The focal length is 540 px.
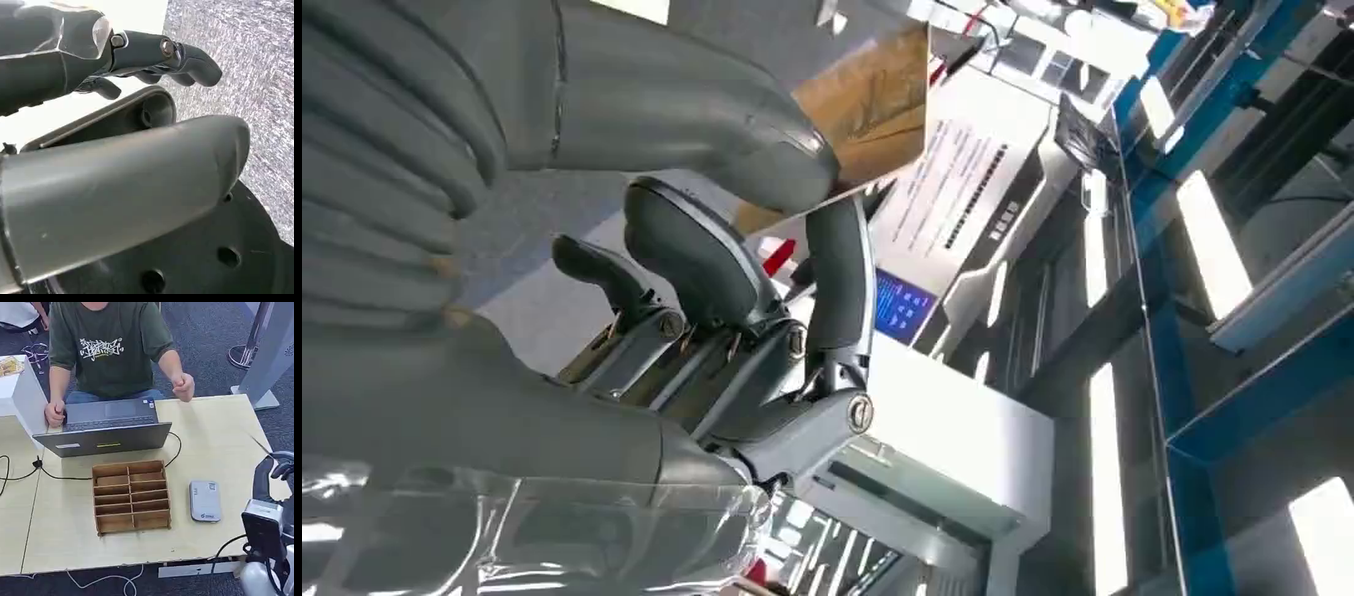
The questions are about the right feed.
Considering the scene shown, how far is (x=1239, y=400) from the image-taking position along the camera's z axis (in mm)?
2178

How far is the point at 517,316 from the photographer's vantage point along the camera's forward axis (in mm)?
1850

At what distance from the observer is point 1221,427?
2285 mm
